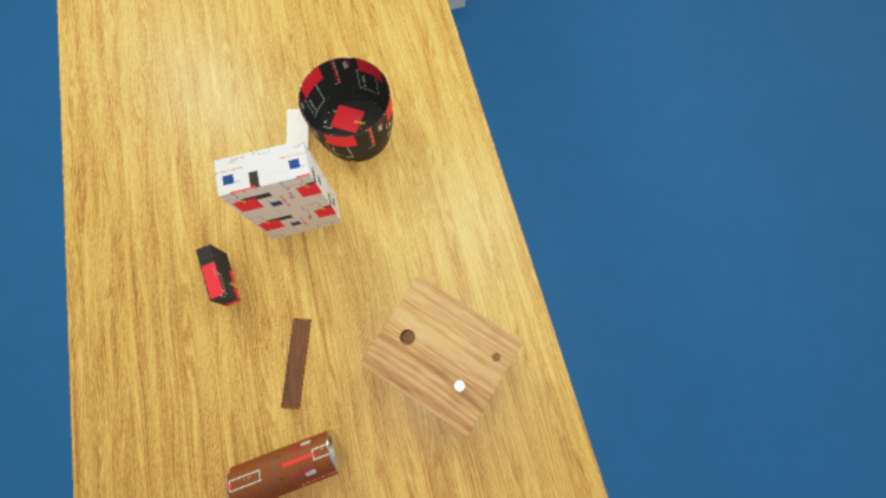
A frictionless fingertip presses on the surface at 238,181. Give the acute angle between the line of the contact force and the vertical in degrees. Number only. 0
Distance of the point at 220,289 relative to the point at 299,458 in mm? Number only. 240
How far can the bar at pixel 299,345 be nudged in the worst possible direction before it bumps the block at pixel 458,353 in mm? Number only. 88
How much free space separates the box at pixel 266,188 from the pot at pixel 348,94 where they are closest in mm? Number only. 47
